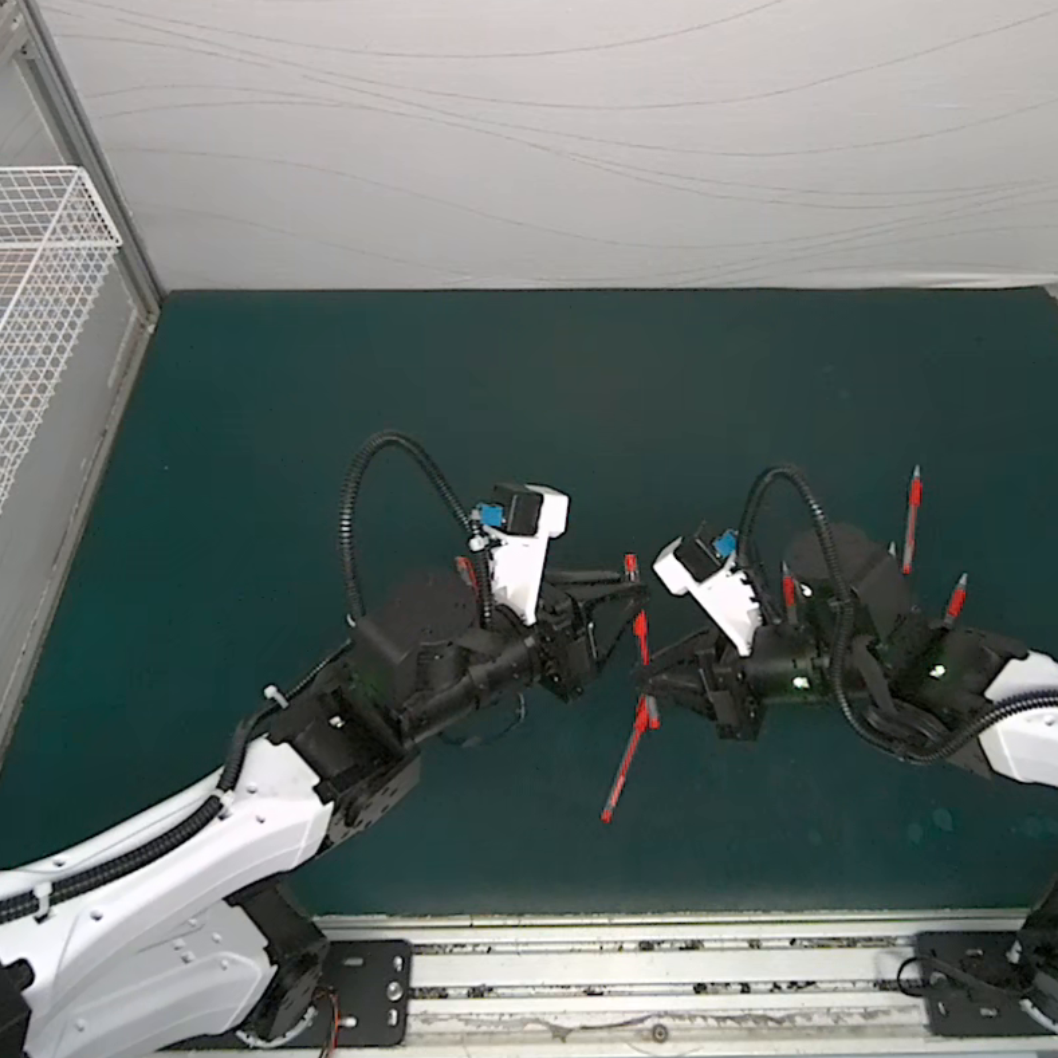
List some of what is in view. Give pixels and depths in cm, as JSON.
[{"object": "aluminium base rail", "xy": [487, 991], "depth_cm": 76.5}]
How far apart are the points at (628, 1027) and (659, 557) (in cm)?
35.9
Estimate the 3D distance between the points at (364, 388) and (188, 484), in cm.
22.1
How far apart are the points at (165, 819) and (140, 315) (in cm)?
87.3
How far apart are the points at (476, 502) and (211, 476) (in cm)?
51.2
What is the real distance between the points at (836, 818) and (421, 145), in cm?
79.2
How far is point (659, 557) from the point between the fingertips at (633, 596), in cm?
4.5
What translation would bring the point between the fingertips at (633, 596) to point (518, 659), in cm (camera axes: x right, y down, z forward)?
-8.3, 2.6, -8.2
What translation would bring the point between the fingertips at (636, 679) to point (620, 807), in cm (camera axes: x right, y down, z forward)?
-1.0, 13.1, 6.6
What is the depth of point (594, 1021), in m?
0.742
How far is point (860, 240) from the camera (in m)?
1.215
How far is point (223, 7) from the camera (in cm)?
95.8
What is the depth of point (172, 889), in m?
0.487
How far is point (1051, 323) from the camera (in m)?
1.247
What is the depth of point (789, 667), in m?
0.694
